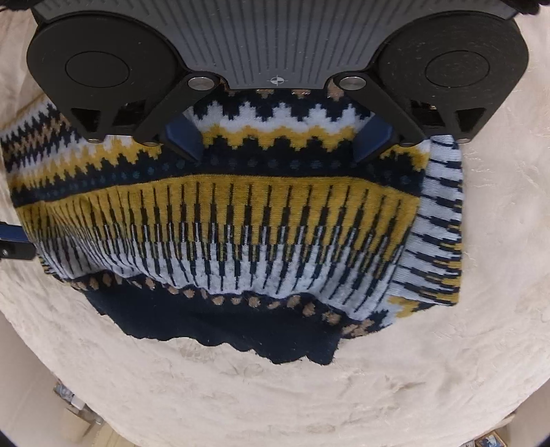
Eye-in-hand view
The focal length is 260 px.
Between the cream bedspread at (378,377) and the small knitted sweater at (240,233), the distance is 24.7 cm.
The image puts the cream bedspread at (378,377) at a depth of 24.3 cm.
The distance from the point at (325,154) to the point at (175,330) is 20.6 cm.
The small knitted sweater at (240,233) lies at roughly 16.0 cm from the camera.
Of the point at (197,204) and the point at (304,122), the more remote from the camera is the point at (197,204).
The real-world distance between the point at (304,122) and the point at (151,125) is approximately 7.9 cm.
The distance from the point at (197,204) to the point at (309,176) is 7.1 cm.
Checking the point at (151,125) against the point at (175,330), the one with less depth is the point at (151,125).
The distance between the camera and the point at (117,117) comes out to 7.7 cm.
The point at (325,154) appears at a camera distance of 13.8 cm.
